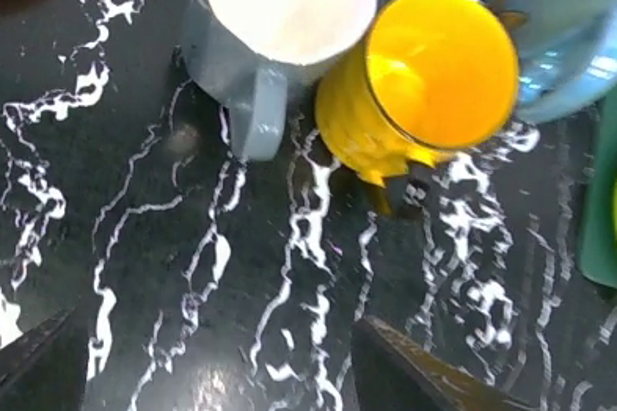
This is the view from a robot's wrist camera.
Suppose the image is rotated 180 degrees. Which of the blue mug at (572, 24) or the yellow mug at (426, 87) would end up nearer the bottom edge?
The blue mug
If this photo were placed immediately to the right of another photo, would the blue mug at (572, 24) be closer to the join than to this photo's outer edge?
No
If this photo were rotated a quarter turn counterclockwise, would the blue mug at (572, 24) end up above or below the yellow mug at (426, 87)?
Above
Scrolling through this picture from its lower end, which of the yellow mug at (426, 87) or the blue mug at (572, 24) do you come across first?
The yellow mug
